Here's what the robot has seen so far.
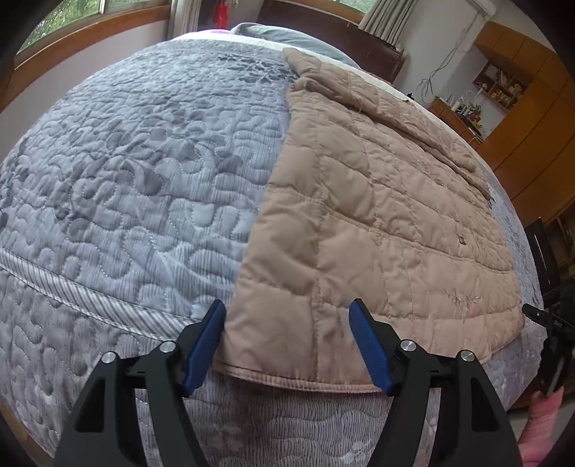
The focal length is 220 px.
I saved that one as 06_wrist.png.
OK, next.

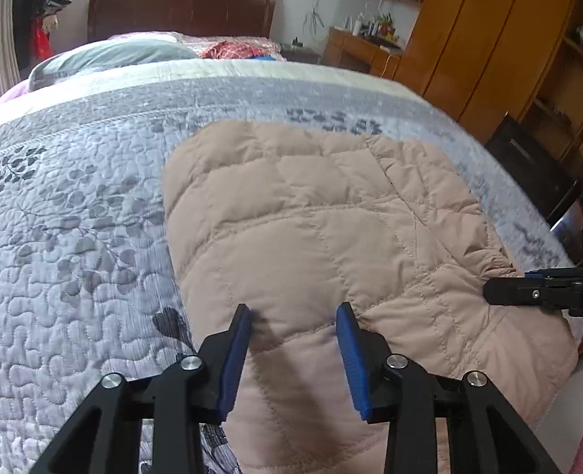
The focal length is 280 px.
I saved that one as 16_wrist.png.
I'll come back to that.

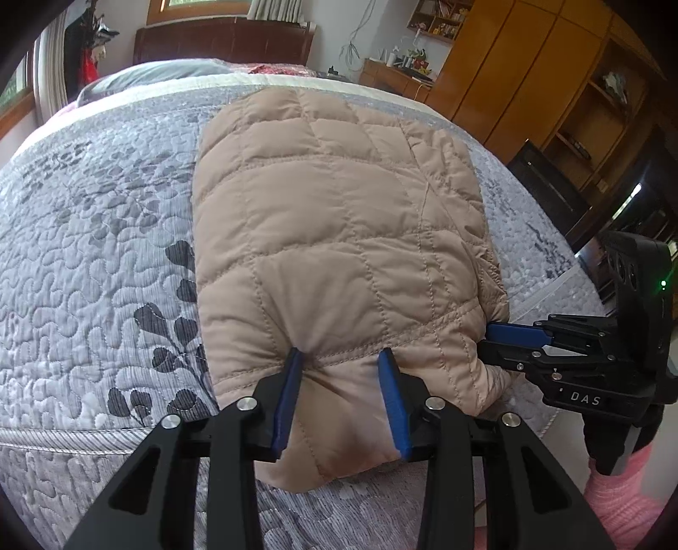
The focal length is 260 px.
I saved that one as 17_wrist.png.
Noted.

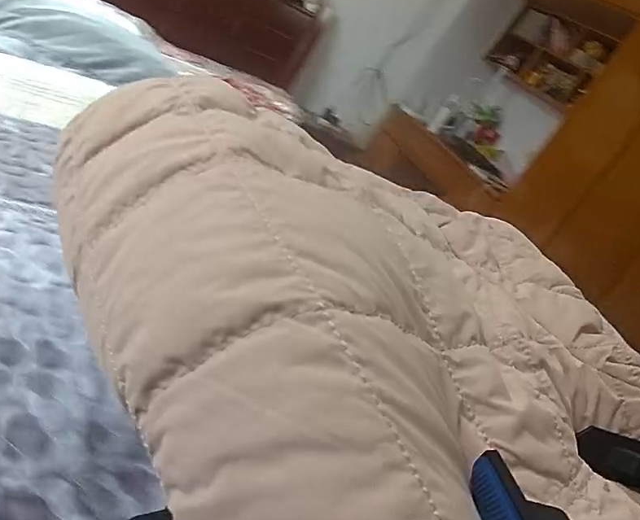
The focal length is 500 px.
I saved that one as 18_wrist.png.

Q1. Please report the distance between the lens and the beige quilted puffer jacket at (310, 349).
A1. Looks like 3.8 in.

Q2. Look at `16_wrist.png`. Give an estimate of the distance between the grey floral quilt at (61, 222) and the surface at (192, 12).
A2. 101.9 in or so.

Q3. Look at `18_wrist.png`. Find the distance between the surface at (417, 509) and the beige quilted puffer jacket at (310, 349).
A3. approx 1.4 in

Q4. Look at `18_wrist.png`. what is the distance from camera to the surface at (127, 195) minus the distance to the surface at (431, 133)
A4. Something like -105.1 in.

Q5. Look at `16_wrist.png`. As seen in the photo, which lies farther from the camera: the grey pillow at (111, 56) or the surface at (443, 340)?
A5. I think the grey pillow at (111, 56).

